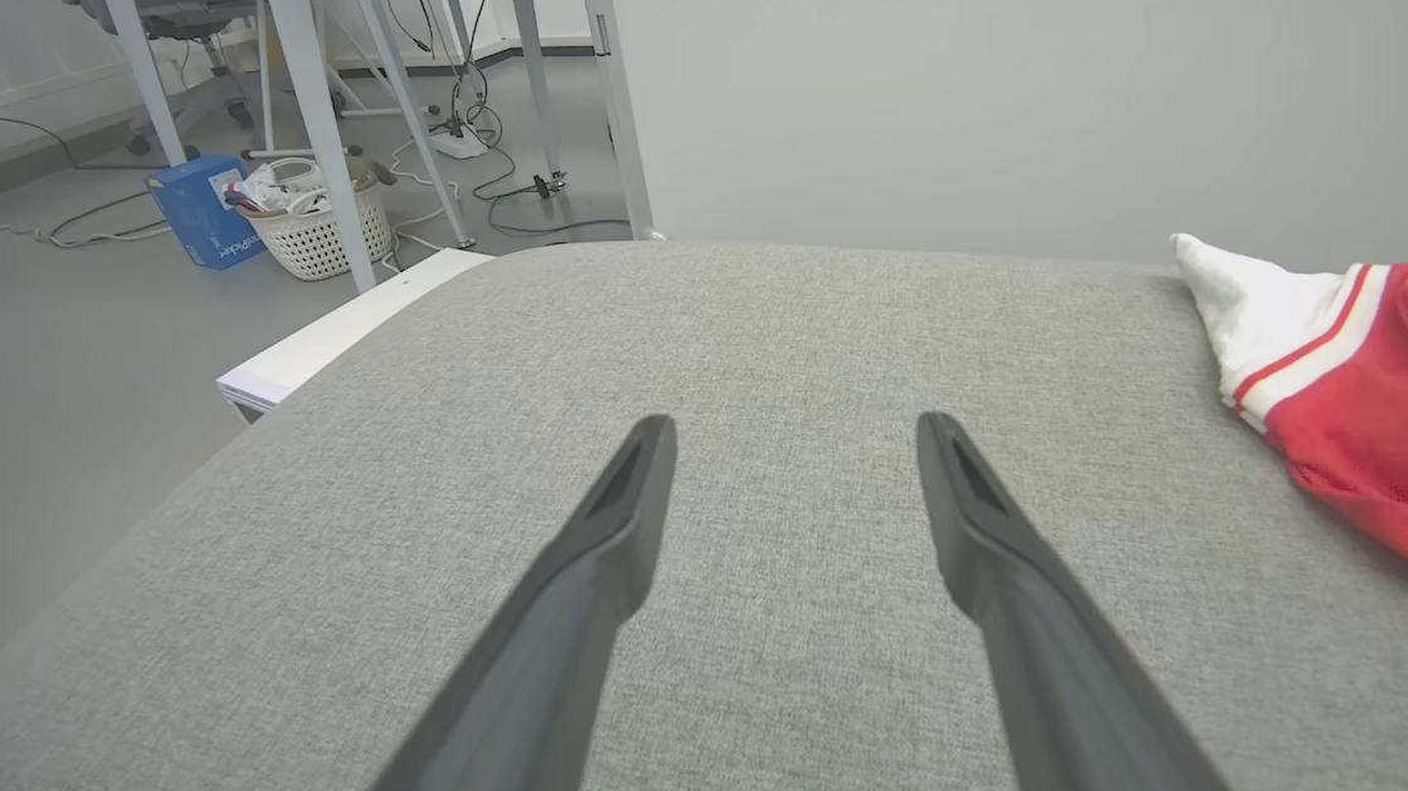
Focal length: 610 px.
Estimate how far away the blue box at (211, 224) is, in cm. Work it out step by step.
True size ≈ 21.6 cm
Edge pixels: (190, 161), (226, 267)
Apparent size = √((226 − 190)² + (267 − 161)²) = 112 px
Depth = focal length × true size ÷ apparent size = 610 × 21.6 ÷ 112 = 117.6 cm
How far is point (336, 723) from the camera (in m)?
0.161
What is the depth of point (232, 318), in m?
1.110
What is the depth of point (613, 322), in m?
0.310
